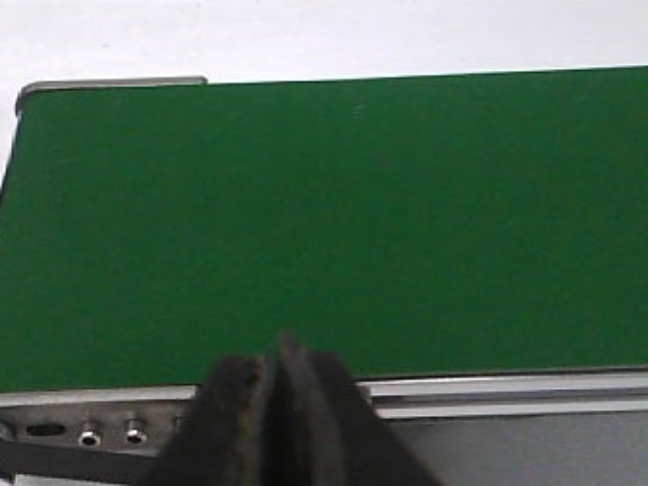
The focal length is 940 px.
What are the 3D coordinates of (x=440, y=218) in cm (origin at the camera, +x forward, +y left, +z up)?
(34.2, -4.2, 0.9)

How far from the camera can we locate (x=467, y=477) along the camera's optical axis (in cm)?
35.3

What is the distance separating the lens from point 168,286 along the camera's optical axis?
1.044 feet

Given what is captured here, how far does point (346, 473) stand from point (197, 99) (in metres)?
0.316

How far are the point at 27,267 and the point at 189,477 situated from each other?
0.254 meters

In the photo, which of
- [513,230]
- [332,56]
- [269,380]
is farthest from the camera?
[332,56]

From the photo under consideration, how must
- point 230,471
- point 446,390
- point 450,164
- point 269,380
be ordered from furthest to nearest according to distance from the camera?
1. point 450,164
2. point 446,390
3. point 269,380
4. point 230,471

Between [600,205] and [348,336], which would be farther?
[600,205]

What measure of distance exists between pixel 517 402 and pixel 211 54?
0.966ft

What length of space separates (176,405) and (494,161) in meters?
0.155

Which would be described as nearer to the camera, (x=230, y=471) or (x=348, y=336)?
(x=230, y=471)

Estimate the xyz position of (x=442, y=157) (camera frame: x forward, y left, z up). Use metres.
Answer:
(0.364, -0.045, 0.033)

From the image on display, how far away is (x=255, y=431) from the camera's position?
0.097m

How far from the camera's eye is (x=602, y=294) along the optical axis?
0.321 meters

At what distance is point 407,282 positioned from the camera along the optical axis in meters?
0.322

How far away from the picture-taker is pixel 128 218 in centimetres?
34.0

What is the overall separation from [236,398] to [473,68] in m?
0.438

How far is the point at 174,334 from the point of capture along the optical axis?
30.4 centimetres

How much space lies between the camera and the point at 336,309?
1.028 feet

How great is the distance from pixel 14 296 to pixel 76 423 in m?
0.053

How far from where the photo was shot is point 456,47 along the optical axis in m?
0.530

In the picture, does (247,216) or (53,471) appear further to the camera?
(247,216)

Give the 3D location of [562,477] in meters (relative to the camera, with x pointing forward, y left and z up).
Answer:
(0.355, -0.086, -0.085)
